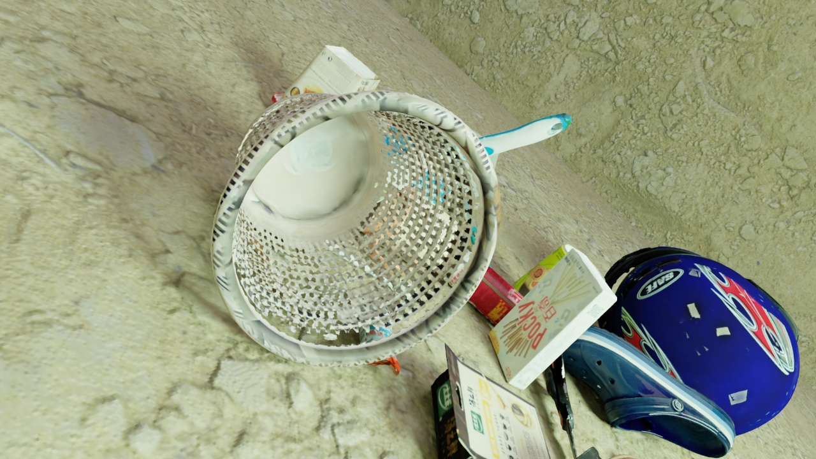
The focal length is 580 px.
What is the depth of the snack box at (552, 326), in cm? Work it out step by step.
Edge pixels: (597, 270), (500, 367)
Real span ≈ 15.9 cm
Span in the image = √((597 - 500)² + (367 - 270)²) = 137 px
Depth = focal length · real span / span in the image = 580 · 15.9 / 137 = 67.3 cm
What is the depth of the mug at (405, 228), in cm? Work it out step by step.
Edge pixels: (356, 228), (469, 228)
Real span ≈ 14.0 cm
Span in the image = 469 - 356 = 113 px
Depth = focal length · real span / span in the image = 580 · 14.0 / 113 = 71.9 cm
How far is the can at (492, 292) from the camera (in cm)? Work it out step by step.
Edge pixels: (487, 269), (521, 299)
Real span ≈ 6.0 cm
Span in the image = √((521 - 487)² + (299 - 269)²) = 45 px
Depth = focal length · real span / span in the image = 580 · 6.0 / 45 = 77.3 cm
